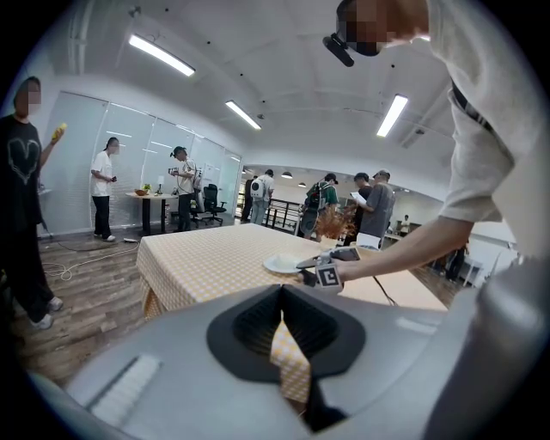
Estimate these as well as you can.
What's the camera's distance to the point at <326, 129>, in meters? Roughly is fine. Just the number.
3.3
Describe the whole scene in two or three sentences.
Several people stand around a bright indoor room with a wood-look floor, glass panels along one wall and long ceiling lights. In the foreground, a person in a light short-sleeved top reaches over a table with a checkered cloth, holding a device with a black-and-white square marker near a white dish. Part of the gripper, grey and black, fills the bottom of the wide-angle view.
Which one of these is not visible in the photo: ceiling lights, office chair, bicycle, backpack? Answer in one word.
Bicycle
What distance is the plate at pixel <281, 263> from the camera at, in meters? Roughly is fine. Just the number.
0.5
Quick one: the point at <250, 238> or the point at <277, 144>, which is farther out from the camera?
point at <277, 144>
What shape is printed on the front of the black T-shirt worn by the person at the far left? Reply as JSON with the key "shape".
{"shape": "heart"}
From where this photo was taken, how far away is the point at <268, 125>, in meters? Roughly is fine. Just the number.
3.9
